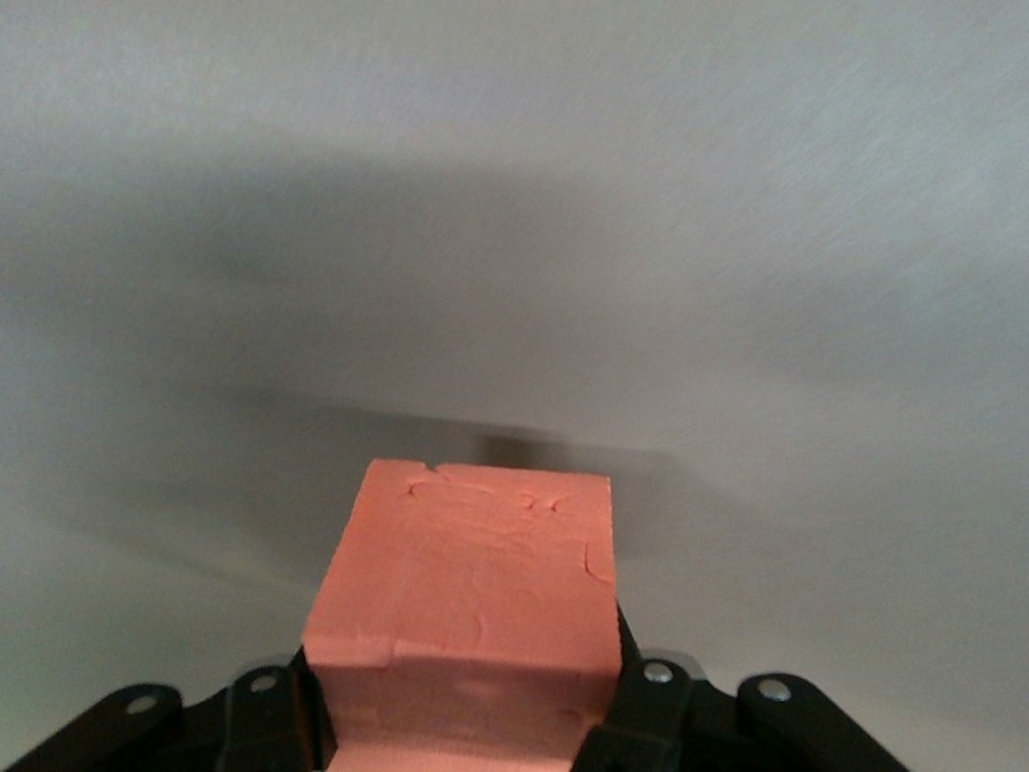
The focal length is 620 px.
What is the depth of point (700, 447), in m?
0.190
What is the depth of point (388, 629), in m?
0.115
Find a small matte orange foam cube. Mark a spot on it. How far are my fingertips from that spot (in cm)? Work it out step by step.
Where the fingertips would meet: pixel (477, 615), depth ≈ 16.4 cm
Small matte orange foam cube: pixel (462, 650), depth ≈ 11.3 cm
Ahead = object depth - fingertip depth = 11.3 - 16.4 = -5.1 cm
Right of the fingertips ≈ 0.1 cm
Down from the fingertips ≈ -1.2 cm
Distance = √(ahead² + right² + down²) = √((-5.1)² + 0.1² + (-1.2)²) = 5.2 cm
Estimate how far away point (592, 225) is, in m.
0.175
